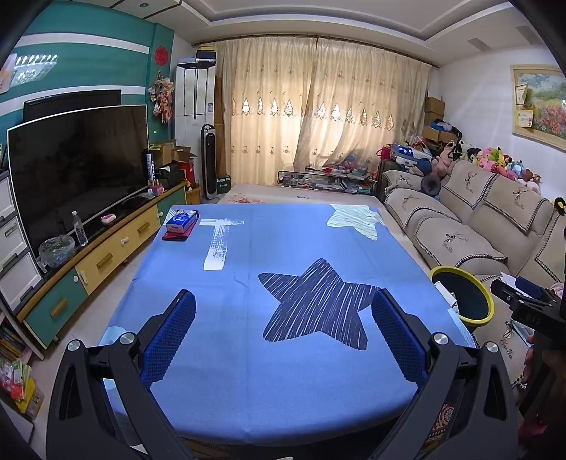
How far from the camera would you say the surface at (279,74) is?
2359 millimeters.

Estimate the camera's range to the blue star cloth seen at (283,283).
377 millimeters.

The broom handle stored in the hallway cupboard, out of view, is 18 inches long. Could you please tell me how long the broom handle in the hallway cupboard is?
The broom handle is 18 inches long.

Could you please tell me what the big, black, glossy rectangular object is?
It is a large television.

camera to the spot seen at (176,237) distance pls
489 millimeters.

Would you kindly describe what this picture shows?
A gripper's two dark jaws reach over a blue cloth with star shapes in a living room that has a television, a long sofa, closed curtains and a pile of soft toys.

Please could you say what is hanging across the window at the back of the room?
Cream patterned curtains.

